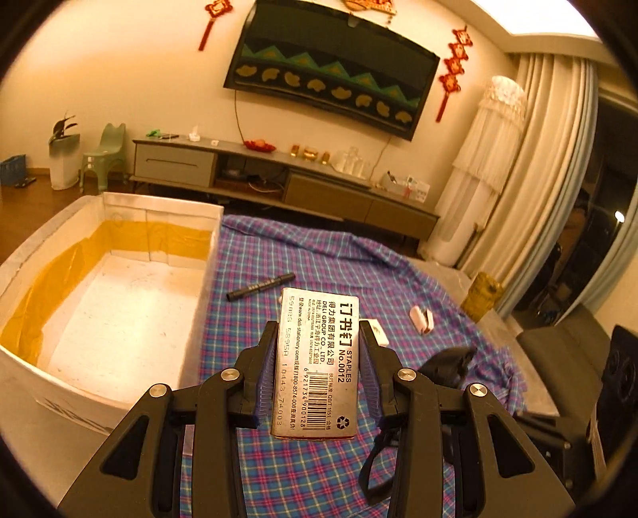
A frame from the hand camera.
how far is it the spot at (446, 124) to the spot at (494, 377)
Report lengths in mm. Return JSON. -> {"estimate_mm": 2047}
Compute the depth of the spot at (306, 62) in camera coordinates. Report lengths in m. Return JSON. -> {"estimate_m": 1.22}
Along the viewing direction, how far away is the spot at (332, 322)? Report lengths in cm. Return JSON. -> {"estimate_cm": 11}
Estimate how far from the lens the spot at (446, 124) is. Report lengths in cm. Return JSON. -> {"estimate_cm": 163}
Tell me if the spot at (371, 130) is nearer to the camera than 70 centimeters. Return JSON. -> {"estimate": false}
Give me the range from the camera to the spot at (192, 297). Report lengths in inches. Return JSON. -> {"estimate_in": 13}
